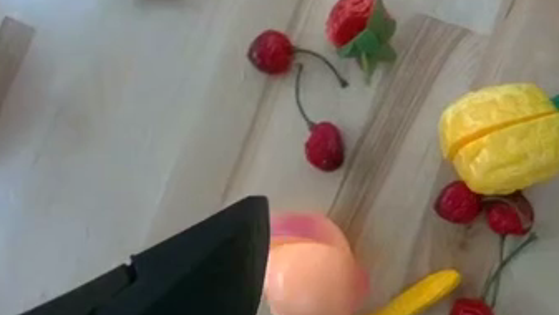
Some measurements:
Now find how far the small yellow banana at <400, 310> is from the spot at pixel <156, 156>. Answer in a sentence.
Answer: They're about 0.151 meters apart.
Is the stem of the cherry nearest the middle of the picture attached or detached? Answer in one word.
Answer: Attached
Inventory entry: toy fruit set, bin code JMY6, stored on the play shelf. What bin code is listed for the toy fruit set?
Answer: The bin code listed for the toy fruit set is JMY6.
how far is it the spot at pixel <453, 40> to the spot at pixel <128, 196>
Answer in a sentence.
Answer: That's roughly 0.191 meters.
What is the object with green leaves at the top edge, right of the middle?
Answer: A toy strawberry
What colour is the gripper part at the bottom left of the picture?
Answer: Black
